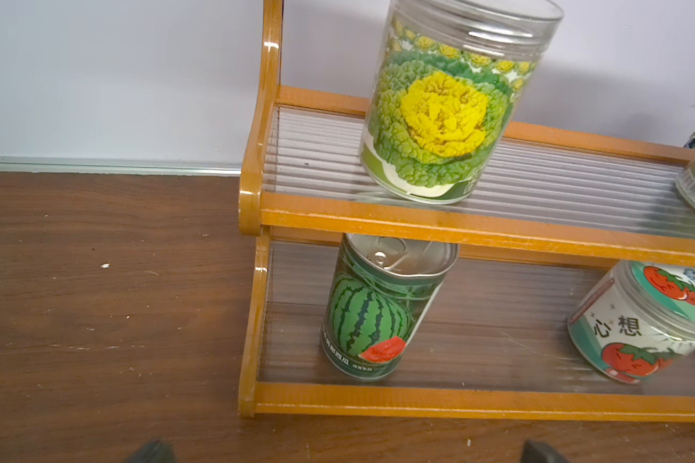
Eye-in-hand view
The side offset from the fingertips to the can at (384, 307) works out to 0.027m to the right.
Only counting the approach direction, the can at (384, 307) is forward of the fingertip plane by 0.124m.
